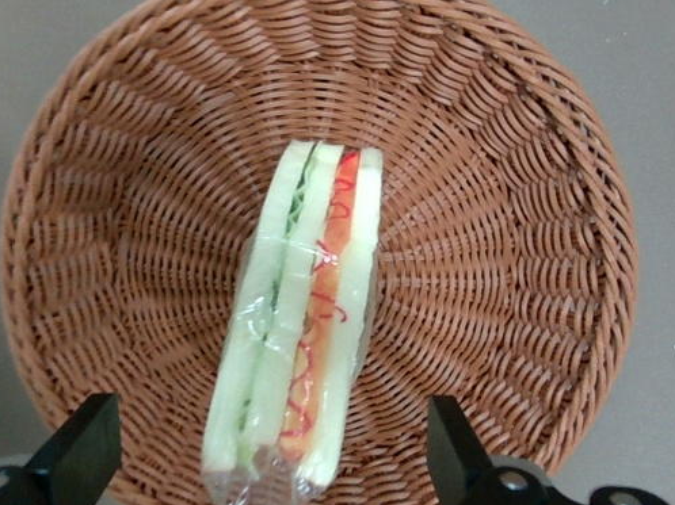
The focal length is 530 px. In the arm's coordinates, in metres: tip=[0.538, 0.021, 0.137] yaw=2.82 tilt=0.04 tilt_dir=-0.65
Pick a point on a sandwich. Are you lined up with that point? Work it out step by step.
Sandwich: pixel (301, 324)
Where the gripper would land: (284, 370)
Gap right in the picture ≈ 0.005 m
Gap up in the picture ≈ 0.012 m
Picture right, in the arm's axes = (cos(yaw), sin(yaw)) = (cos(2.82), sin(2.82)) = (-0.949, 0.316)
Picture up, in the arm's axes = (-sin(yaw), cos(yaw)) = (-0.316, -0.949)
Move = gap right × picture right + gap up × picture up = 0.005 × (-0.949, 0.316) + 0.012 × (-0.316, -0.949) = (-0.009, -0.010) m
Goal = tip + move = (0.538, 0.021) + (-0.009, -0.010) = (0.529, 0.011) m
Distance to move = √((-0.009)² + (-0.010)²) = 0.013 m
Lined up (within 0.02 m)? 0.013 < 0.02, so yes
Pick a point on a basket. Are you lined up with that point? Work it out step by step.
Basket: pixel (124, 255)
Where the gripper would land: (284, 370)
Gap right in the picture ≈ -0.096 m
Gap up in the picture ≈ 0.023 m
Picture right, in the arm's axes = (cos(yaw), sin(yaw)) = (cos(2.82), sin(2.82)) = (-0.949, 0.316)
Picture up, in the arm's axes = (-sin(yaw), cos(yaw)) = (-0.316, -0.949)
Move = gap right × picture right + gap up × picture up = -0.096 × (-0.949, 0.316) + 0.023 × (-0.316, -0.949) = (0.084, -0.052) m
Goal = tip + move = (0.538, 0.021) + (0.084, -0.052) = (0.622, -0.031) m
Distance to move = √(0.084² + (-0.052)²) = 0.099 m
Lined up (within 0.02 m)? 0.099 ≥ 0.02, so no
